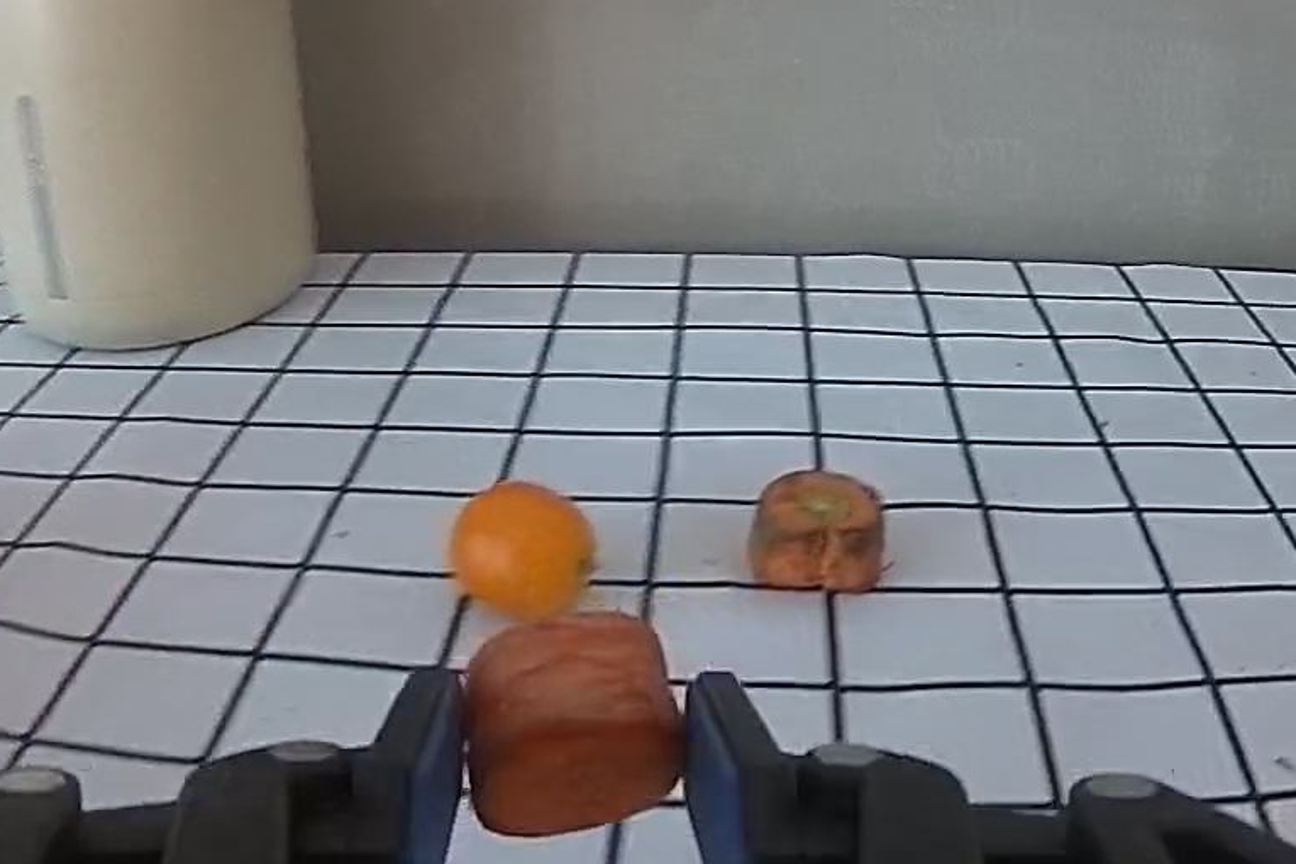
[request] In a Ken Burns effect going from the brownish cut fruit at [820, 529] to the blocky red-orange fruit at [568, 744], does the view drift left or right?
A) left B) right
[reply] A
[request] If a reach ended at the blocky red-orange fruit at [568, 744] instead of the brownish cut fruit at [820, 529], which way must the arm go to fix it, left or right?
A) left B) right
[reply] B
